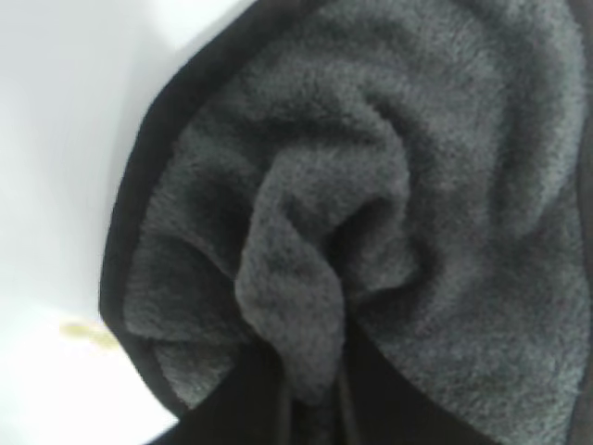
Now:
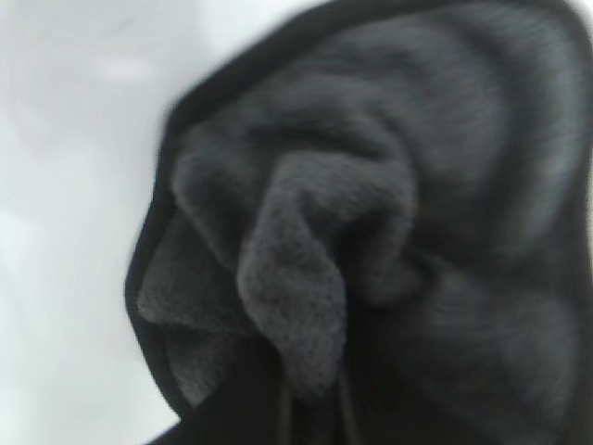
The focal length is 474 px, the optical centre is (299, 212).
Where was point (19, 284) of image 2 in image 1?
out of view
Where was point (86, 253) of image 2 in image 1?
out of view
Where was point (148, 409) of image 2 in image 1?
out of view
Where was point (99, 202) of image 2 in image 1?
out of view
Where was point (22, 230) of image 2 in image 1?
out of view
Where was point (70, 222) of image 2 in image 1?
out of view
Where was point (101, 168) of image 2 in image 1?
out of view
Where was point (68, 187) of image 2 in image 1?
out of view
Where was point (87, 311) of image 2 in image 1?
out of view
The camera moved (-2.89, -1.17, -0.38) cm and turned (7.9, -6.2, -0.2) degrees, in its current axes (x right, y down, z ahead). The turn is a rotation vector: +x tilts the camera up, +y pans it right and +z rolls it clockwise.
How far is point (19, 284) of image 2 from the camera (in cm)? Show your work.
In image 1: out of view, so can't triangulate
Depth ≈ 14.0 cm
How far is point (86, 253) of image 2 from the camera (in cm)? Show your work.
In image 1: out of view, so can't triangulate
Depth ≈ 13.7 cm
